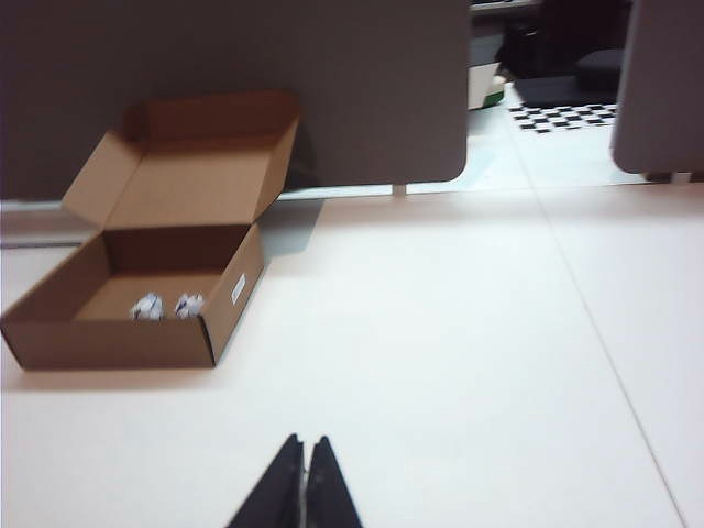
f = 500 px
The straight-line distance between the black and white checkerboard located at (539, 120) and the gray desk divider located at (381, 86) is 49.4 centimetres.
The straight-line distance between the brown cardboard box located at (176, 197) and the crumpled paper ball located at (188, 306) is 19.9 centimetres.
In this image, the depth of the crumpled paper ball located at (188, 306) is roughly 51.6 centimetres.
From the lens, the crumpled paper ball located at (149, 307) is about 52.5 centimetres away.
